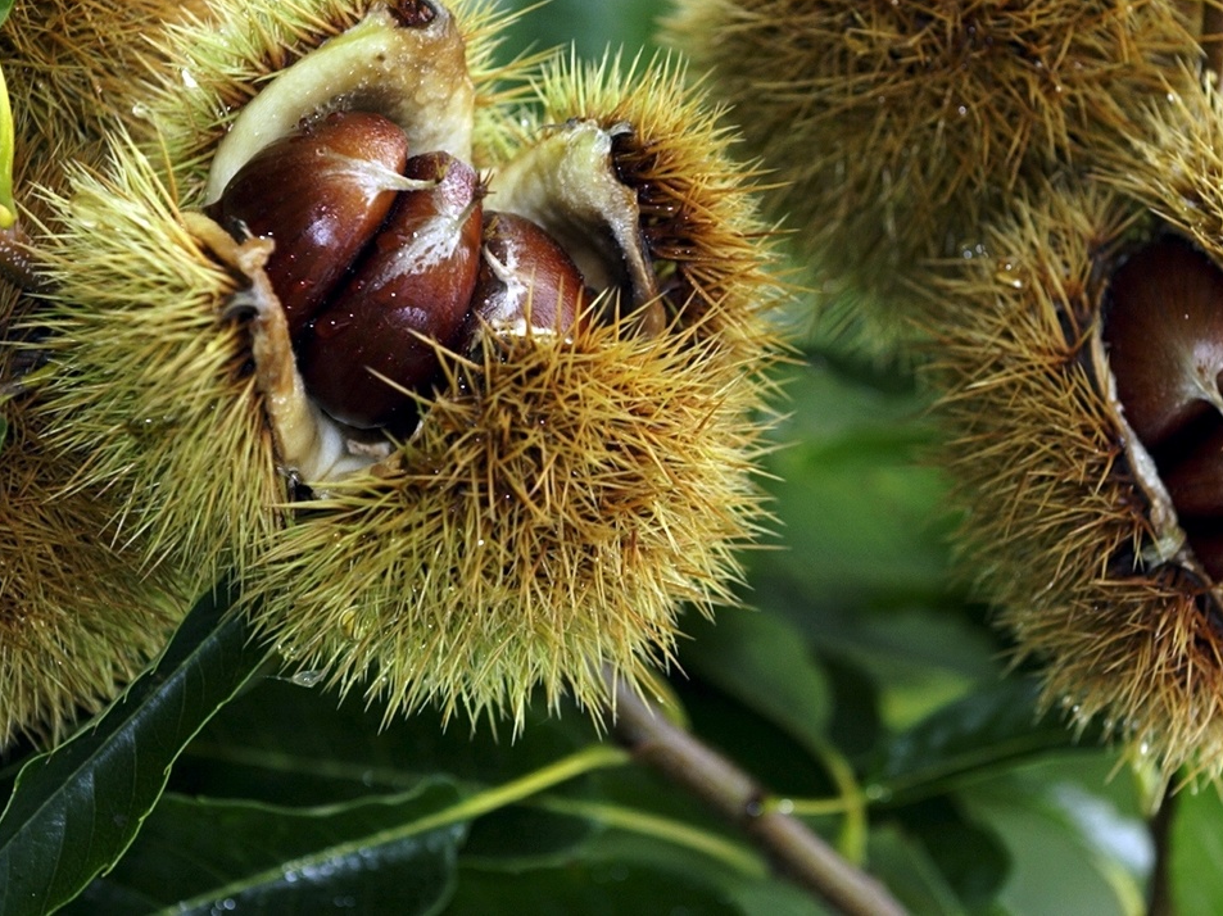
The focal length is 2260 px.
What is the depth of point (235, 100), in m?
0.254
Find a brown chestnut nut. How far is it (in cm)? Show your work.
Location: (398, 300)
Endpoints: (342, 421), (465, 164)
Span in pixels = sqrt((465 - 342)**2 + (421 - 164)**2) = 285 px
Real span ~ 3.0 cm
Depth = focal length * real span / span in pixels = 2260 * 3.0 / 285 = 23.8 cm
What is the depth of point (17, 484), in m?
0.246
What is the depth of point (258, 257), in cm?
23.4
